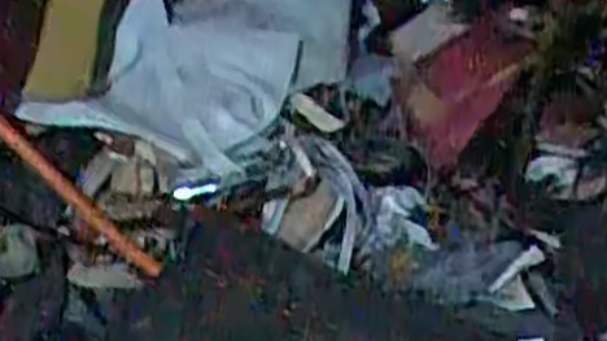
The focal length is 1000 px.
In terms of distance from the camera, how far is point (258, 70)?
134.7 centimetres

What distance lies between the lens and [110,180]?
1.203 metres

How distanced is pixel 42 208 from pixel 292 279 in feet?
1.000

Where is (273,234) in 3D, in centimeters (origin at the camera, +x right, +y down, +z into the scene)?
(-3.6, 7.5, 117.6)

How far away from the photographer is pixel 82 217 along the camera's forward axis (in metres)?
1.132

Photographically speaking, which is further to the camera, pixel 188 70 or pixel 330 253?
pixel 188 70

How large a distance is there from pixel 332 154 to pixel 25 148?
37.0cm

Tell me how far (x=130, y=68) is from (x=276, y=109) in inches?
7.85

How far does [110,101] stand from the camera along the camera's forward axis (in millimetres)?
1327

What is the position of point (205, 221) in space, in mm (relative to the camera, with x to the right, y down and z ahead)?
(-120, 62, 1226)

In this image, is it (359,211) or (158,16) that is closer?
(359,211)

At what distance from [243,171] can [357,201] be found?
0.486 feet

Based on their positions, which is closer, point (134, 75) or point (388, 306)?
point (388, 306)

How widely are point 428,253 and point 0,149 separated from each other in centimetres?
49.8

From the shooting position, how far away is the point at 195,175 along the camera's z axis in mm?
1244

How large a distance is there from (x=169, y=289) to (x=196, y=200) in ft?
0.424

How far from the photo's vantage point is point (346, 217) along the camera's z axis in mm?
1161

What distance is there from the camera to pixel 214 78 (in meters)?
1.346

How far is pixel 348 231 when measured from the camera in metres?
1.156

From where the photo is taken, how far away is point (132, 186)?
4.015 feet

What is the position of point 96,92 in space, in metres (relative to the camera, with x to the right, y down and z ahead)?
(-0.279, -0.105, 1.339)
